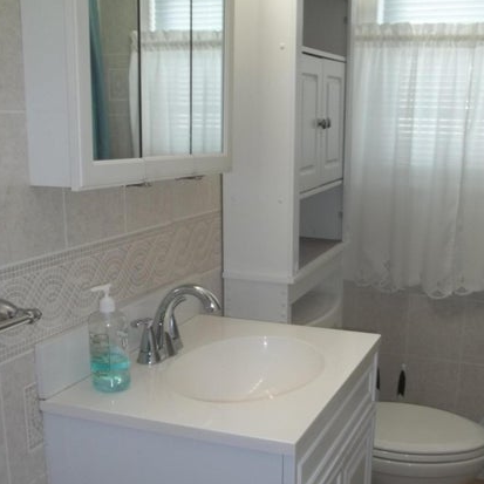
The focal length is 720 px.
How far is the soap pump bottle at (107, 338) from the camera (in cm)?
127.4
